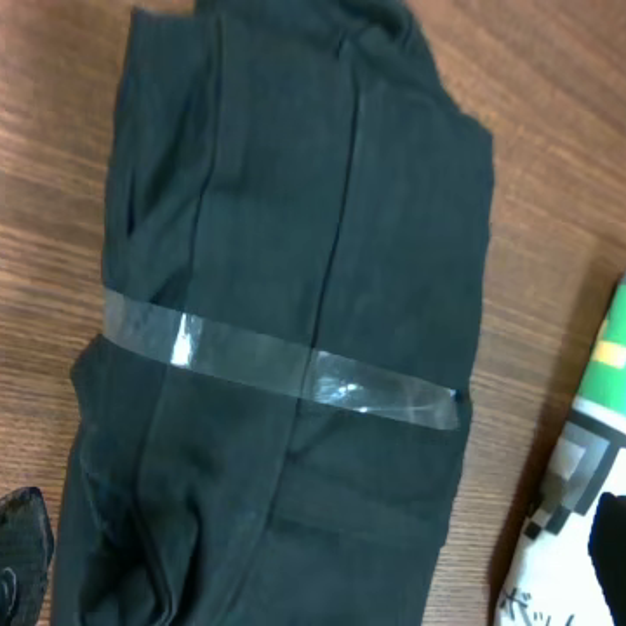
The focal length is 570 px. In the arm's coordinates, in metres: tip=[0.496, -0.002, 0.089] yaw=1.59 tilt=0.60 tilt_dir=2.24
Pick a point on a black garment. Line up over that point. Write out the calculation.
Black garment: pixel (256, 513)
Where the gripper would land: (247, 446)
Gap right in the picture ≈ 0.001 m
Gap up in the picture ≈ -0.016 m
Picture right, in the arm's axes = (cos(yaw), sin(yaw)) = (cos(1.59), sin(1.59)) = (-0.019, 1.000)
Picture up, in the arm's axes = (-sin(yaw), cos(yaw)) = (-1.000, -0.019)
Move = gap right × picture right + gap up × picture up = 0.001 × (-0.019, 1.000) + (-0.016) × (-1.000, -0.019) = (0.016, 0.001) m
Target = tip + move = (0.496, -0.002) + (0.016, 0.001) = (0.512, -0.001) m
Distance to move = √(0.016² + 0.001²) = 0.016 m
Already lined up (within 0.02 m)? 0.016 < 0.02, so yes
